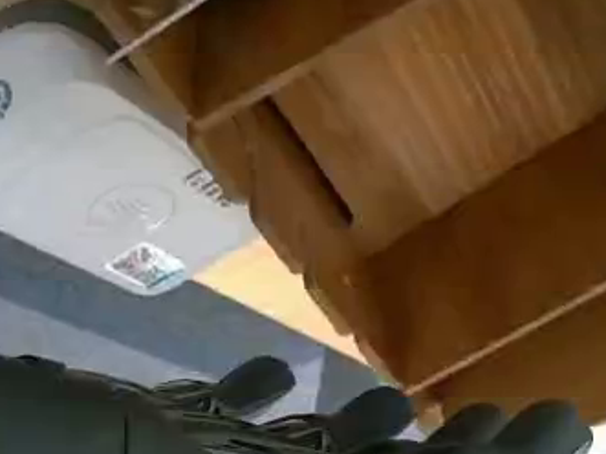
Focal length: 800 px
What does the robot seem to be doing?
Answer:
Possibly reaching toward a wooden structure
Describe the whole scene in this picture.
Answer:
A tilted close-up shows a brown wooden structure with several panels and compartments on the right, next to a rounded white device or container on the left. Dark robotic fingers with exposed cables stretch along the bottom edge, and a grey and pale tan surface shows in between.
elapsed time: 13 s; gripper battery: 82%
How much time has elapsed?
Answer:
The elapsed time is 13 seconds.
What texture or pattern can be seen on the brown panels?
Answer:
Streaky wood grain
Estimate how far from the lens the point @ <64, 158> is.
Answer:
I'd say 26.9cm.
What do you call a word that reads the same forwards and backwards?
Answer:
A word that reads the same in both directions is called a palindrome.
Has pixel <303, 30> got more than 46cm of space between it and the camera? Yes or no?
Answer:
no
